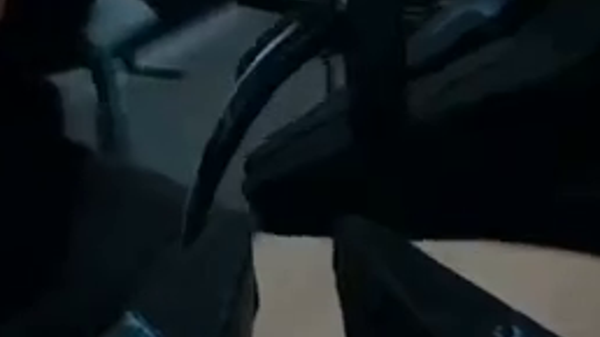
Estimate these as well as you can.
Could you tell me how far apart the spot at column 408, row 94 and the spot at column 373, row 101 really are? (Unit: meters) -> Approximately 0.006 meters
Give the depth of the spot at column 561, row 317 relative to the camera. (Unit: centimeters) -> Approximately 36.8 centimeters
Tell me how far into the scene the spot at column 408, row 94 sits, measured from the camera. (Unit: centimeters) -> Approximately 12.7 centimeters
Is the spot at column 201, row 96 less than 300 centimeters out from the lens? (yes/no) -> Yes
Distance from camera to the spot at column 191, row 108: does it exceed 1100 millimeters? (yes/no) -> Yes
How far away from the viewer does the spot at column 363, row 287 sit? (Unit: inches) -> Approximately 3.9 inches
